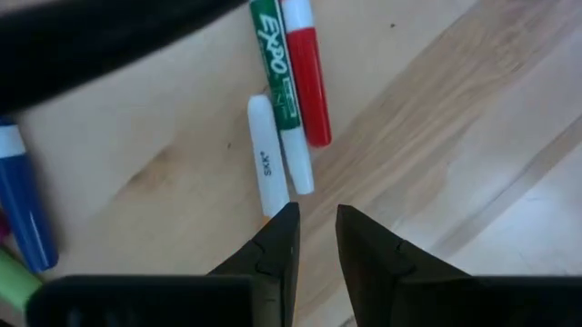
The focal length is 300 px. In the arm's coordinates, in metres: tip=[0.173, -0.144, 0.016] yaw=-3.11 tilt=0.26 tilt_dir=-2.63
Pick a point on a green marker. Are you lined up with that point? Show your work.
Green marker: pixel (297, 153)
Going straight down, the gripper lands at: (304, 198)
Offset right in the picture: about -0.003 m
Offset up in the picture: about 0.021 m
Picture right, in the arm's axes = (cos(yaw), sin(yaw)) = (cos(-3.11), sin(-3.11)) = (-1.000, -0.032)
Picture up, in the arm's axes = (-sin(yaw), cos(yaw)) = (0.032, -1.000)
Move = offset right * picture right + offset up * picture up = -0.003 * (-1.000, -0.032) + 0.021 * (0.032, -1.000) = (0.004, -0.021) m
Target = tip + move = (0.173, -0.144) + (0.004, -0.021) = (0.177, -0.165) m
Length of the move = sqrt(0.004^2 + (-0.021)^2) = 0.021 m
Lined up (within 0.02 m)? 0.021 >= 0.02, so no
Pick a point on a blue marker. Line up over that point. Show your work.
Blue marker: pixel (19, 193)
Going straight down, the gripper lands at: (304, 198)
Offset right in the picture: about -0.109 m
Offset up in the picture: about 0.009 m
Picture right, in the arm's axes = (cos(yaw), sin(yaw)) = (cos(-3.11), sin(-3.11)) = (-1.000, -0.032)
Picture up, in the arm's axes = (-sin(yaw), cos(yaw)) = (0.032, -1.000)
Move = offset right * picture right + offset up * picture up = -0.109 * (-1.000, -0.032) + 0.009 * (0.032, -1.000) = (0.109, -0.006) m
Target = tip + move = (0.173, -0.144) + (0.109, -0.006) = (0.282, -0.150) m
Length of the move = sqrt(0.109^2 + (-0.006)^2) = 0.109 m
Lined up already (within 0.02 m)? 0.109 >= 0.02, so no
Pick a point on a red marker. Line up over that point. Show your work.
Red marker: pixel (297, 14)
Going straight down, the gripper lands at: (304, 198)
Offset right in the picture: about -0.004 m
Offset up in the picture: about 0.073 m
Picture right, in the arm's axes = (cos(yaw), sin(yaw)) = (cos(-3.11), sin(-3.11)) = (-1.000, -0.032)
Picture up, in the arm's axes = (-sin(yaw), cos(yaw)) = (0.032, -1.000)
Move = offset right * picture right + offset up * picture up = -0.004 * (-1.000, -0.032) + 0.073 * (0.032, -1.000) = (0.006, -0.073) m
Target = tip + move = (0.173, -0.144) + (0.006, -0.073) = (0.179, -0.217) m
Length of the move = sqrt(0.006^2 + (-0.073)^2) = 0.073 m
Lined up already (within 0.02 m)? 0.073 >= 0.02, so no
